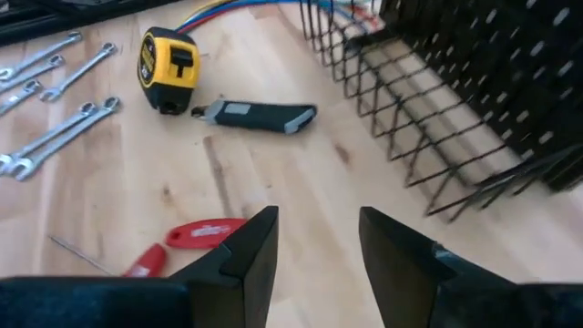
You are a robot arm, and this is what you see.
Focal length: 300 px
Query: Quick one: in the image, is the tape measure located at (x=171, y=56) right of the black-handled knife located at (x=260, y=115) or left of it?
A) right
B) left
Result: B
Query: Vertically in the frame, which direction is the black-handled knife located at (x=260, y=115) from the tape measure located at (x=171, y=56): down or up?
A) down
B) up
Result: A
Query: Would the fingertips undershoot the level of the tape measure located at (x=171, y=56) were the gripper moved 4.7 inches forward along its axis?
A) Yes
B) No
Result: A
